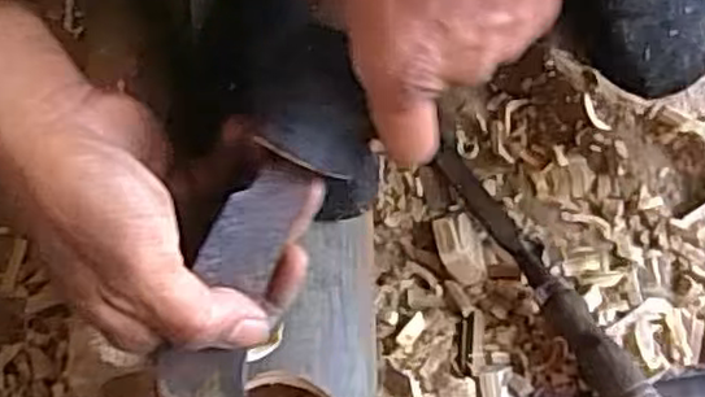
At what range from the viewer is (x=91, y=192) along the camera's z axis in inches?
11.94

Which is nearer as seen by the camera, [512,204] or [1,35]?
[1,35]

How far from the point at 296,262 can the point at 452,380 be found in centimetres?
16.6

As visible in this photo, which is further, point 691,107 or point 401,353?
point 691,107

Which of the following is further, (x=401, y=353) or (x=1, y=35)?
(x=401, y=353)

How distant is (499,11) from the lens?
0.972 ft

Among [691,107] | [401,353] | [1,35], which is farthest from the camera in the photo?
[691,107]

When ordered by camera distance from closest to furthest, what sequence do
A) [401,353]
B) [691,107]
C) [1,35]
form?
1. [1,35]
2. [401,353]
3. [691,107]

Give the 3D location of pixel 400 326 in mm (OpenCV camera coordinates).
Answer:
(28, 74, 503)

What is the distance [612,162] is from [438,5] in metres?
0.29

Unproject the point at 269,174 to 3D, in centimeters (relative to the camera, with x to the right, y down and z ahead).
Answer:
(-3.3, -1.0, 34.0)

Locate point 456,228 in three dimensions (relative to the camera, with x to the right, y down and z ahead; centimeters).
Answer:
(6.4, 1.8, 52.3)

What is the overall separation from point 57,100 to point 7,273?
239mm

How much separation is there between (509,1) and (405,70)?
1.72 inches

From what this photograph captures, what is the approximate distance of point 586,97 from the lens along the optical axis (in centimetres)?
55.6

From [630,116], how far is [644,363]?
16.6 centimetres

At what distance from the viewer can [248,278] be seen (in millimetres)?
354

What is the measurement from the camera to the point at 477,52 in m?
0.30

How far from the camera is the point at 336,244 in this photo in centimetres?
42.8

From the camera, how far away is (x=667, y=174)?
54.1 centimetres

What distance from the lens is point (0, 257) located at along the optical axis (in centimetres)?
53.3

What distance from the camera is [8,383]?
0.50 meters
